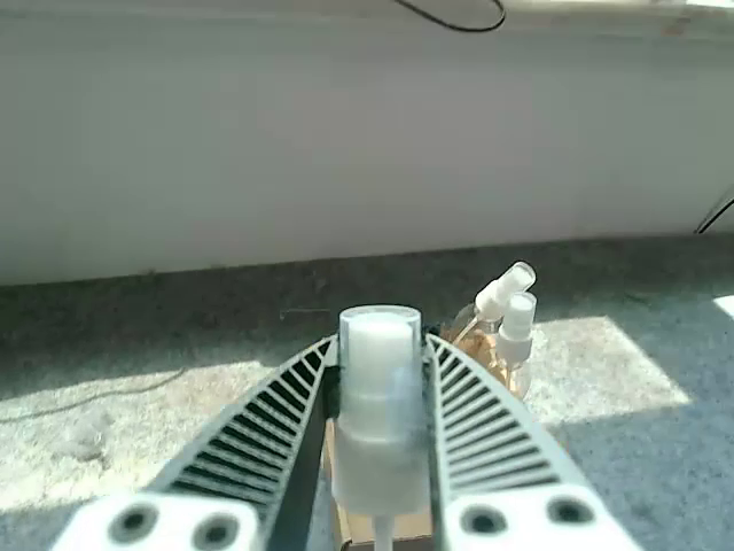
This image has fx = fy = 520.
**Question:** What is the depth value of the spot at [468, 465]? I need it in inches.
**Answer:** From the lens, the spot at [468, 465] is about 3.5in away.

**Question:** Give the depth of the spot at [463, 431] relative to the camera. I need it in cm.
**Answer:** Seen from the camera, the spot at [463, 431] lies at a depth of 9.8cm.

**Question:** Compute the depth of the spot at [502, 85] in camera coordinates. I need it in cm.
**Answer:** Measured from the camera, the spot at [502, 85] is 44.9cm away.

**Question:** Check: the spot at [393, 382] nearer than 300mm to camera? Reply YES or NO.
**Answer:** YES

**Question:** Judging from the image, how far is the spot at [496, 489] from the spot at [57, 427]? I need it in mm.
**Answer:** Measured in 3D, the distance from the spot at [496, 489] to the spot at [57, 427] is 393mm.

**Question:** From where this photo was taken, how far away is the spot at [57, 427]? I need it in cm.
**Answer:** In this image, the depth of the spot at [57, 427] is roughly 37.9cm.

